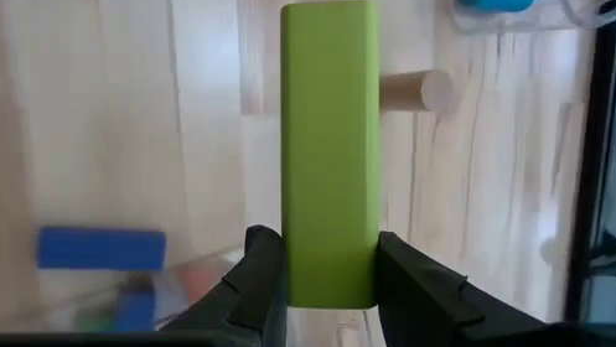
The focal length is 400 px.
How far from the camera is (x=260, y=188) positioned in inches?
12.17

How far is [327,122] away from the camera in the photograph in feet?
0.316

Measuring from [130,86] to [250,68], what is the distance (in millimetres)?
83

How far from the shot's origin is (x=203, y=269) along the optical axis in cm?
29.9

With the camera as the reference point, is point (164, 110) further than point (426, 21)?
No

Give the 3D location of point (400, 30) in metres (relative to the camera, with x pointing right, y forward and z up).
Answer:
(0.077, 0.341, 0.120)

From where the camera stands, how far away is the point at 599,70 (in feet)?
1.498

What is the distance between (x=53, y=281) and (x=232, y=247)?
121 mm

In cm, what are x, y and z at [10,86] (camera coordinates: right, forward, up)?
(-17.5, 23.0, 5.1)

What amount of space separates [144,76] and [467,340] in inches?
10.05

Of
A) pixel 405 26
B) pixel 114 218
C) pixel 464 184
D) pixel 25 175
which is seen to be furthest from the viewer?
pixel 464 184

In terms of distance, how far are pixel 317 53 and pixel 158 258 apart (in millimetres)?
220

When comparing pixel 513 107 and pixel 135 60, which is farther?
pixel 513 107

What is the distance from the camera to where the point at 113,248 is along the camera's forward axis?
0.837ft

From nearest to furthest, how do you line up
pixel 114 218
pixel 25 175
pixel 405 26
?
pixel 25 175 → pixel 114 218 → pixel 405 26

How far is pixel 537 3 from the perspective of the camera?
1.325 feet

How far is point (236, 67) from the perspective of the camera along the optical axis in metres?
0.286

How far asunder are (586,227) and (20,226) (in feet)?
1.852

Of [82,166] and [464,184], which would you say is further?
[464,184]

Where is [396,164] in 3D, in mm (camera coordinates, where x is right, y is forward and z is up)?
(77, 361, 8)

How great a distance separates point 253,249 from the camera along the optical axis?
0.092m

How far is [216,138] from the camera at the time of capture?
28.8cm
